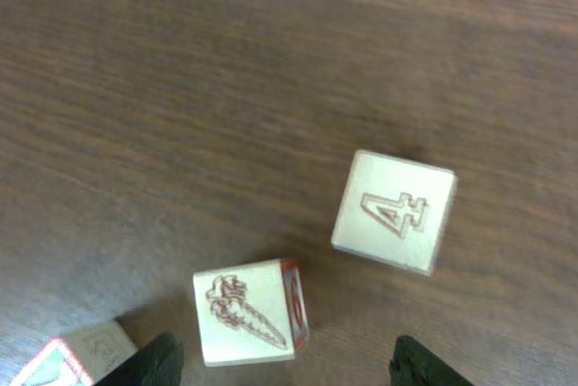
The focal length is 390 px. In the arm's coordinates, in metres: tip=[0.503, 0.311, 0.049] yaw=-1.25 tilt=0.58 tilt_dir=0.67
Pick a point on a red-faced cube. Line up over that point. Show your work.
Red-faced cube: pixel (86, 354)
Where the gripper would land: (305, 328)
Error right in the image ≈ -0.081 m
Error up in the image ≈ -0.013 m
Image right, in the arm's axes = (cos(yaw), sin(yaw)) = (cos(-1.25), sin(-1.25)) = (0.315, -0.949)
Image up, in the arm's axes = (-sin(yaw), cos(yaw)) = (0.949, 0.315)
Move = error right * image right + error up * image up = -0.081 * (0.315, -0.949) + (-0.013) * (0.949, 0.315) = (-0.038, 0.073) m
Goal = tip + move = (0.503, 0.311) + (-0.038, 0.073) = (0.465, 0.384) m
Length of the move = sqrt((-0.038)^2 + 0.073^2) = 0.082 m
Lined up already (within 0.02 m)? 0.082 >= 0.02, so no
